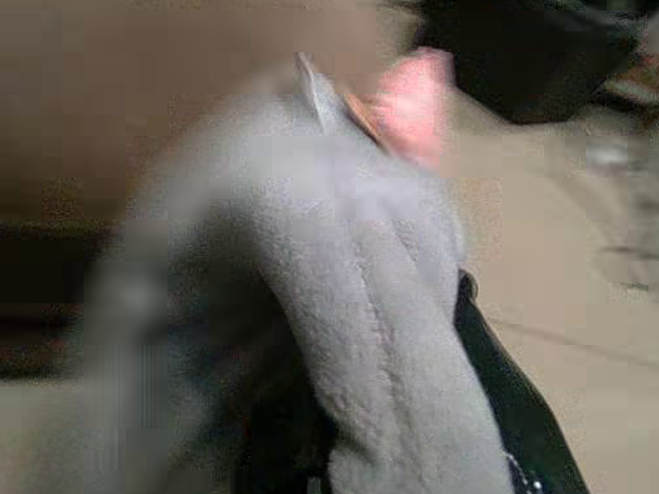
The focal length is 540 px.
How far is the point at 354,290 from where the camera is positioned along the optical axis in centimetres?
6.0

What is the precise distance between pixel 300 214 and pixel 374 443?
28 millimetres

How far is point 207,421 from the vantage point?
3.22 inches

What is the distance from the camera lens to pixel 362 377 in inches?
2.26

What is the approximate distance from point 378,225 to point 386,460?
0.089ft

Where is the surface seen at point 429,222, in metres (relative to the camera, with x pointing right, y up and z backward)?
(0.013, 0.003, -0.070)

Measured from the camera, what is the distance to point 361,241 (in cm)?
6.4

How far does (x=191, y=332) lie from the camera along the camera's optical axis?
0.086 m

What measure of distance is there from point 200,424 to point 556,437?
2.01 inches

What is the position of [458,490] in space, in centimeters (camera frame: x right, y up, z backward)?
(1.3, -2.5, -5.4)

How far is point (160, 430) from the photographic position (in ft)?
0.296

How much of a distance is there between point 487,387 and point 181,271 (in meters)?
0.050

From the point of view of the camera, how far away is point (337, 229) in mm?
64

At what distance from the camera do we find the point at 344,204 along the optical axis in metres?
0.067

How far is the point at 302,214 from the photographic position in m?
0.065

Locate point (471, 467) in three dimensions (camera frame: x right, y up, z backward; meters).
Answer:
(0.015, -0.023, -0.055)

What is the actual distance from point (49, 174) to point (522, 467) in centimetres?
44.9

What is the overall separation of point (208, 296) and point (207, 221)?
0.012m
